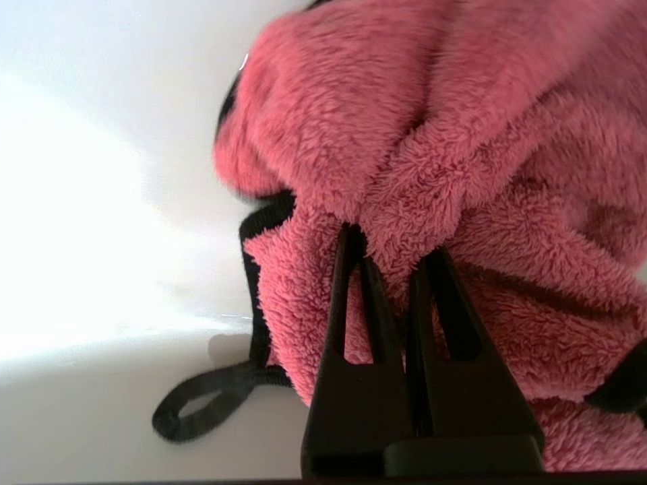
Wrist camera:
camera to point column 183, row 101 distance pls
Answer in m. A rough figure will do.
Its depth is about 0.14 metres.
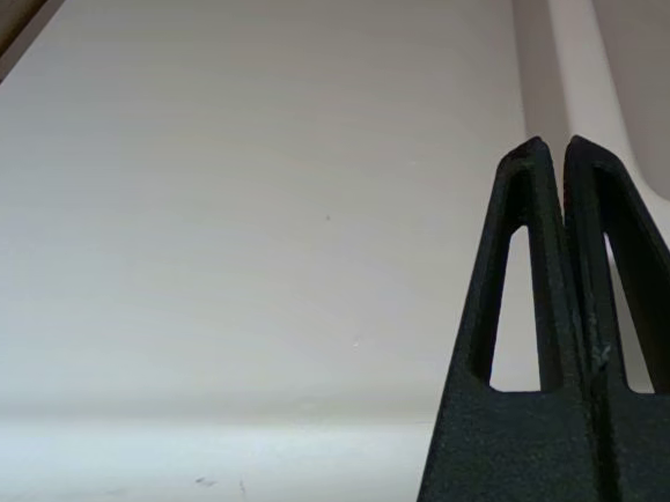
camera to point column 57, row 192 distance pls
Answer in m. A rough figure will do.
Its depth is about 0.30 metres.
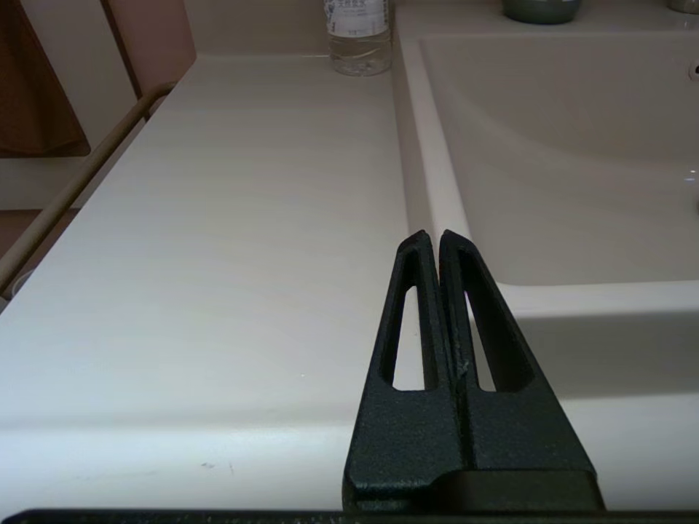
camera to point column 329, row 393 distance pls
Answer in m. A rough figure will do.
Its depth is about 0.22 metres.
